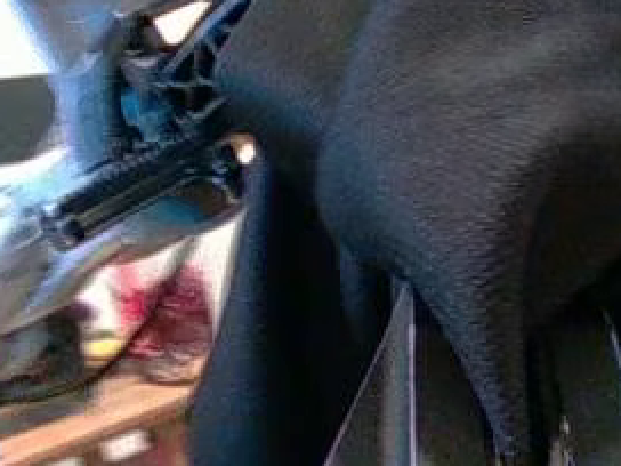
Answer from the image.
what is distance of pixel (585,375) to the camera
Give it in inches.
I'd estimate 2.9 in.
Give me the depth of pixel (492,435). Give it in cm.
The depth is 7.2 cm.
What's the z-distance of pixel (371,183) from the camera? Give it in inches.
Approximately 3.5 in.
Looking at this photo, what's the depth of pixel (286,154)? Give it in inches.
Maybe 4.9 in.
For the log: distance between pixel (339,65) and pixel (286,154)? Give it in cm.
Roughly 1.4 cm in a straight line.
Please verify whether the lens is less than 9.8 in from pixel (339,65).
Yep
